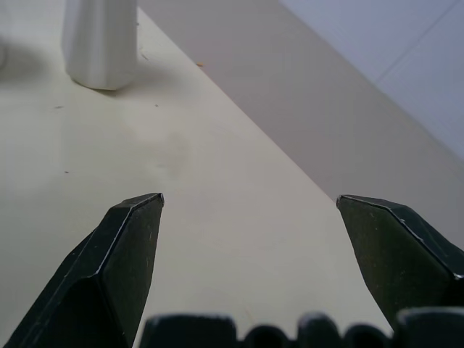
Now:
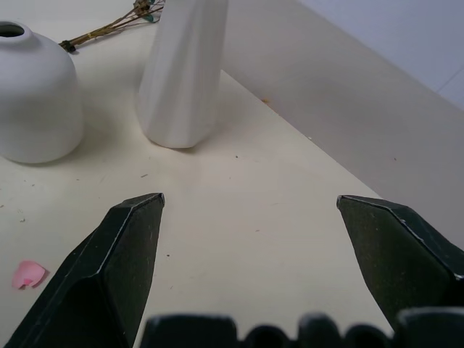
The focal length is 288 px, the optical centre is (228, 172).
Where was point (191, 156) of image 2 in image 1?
[113, 100]
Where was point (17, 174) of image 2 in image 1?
out of view
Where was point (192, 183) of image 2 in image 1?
[106, 120]
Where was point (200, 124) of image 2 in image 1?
[118, 67]
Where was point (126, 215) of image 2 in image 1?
on the gripper
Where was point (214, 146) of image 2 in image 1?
[137, 94]
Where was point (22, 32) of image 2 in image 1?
out of view
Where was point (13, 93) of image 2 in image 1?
out of view
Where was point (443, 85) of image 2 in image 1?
[382, 77]
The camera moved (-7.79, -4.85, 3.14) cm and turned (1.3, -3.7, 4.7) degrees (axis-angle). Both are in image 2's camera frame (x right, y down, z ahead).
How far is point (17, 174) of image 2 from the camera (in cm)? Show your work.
Match in image 1: out of view, so can't triangulate
Estimated depth ~ 22.7 cm
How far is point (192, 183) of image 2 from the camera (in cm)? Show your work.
Match in image 1: (106, 120)
Lens distortion: small
Corrected for the turn = (106, 120) rotated by (-1.3, 3.7, -4.7) degrees = (124, 137)
Parallax in x = 124 - 192 = -68 px
Pixels from centre = 124 - 228 = -104 px
Depth = (focal length * move right - pixels from centre * move ahead) / parallax = (288 * (-7.79) - (-104) * 3.14) / (-68) = (-2243.52 - (-326.56)) / (-68) = -1916.96 / (-68) = 28.2 cm
